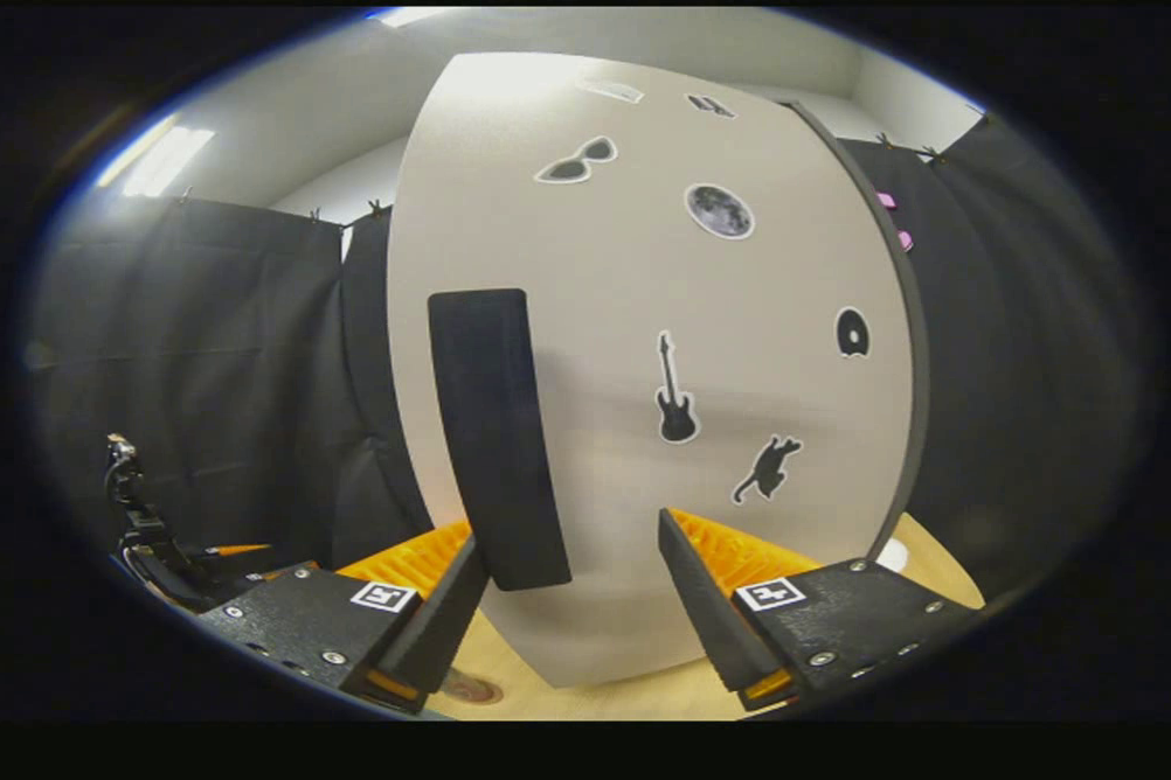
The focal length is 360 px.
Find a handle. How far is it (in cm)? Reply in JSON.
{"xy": [496, 434], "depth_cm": 11.5}
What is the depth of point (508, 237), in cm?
13.8
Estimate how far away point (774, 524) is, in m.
0.16
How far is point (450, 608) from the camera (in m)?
0.08
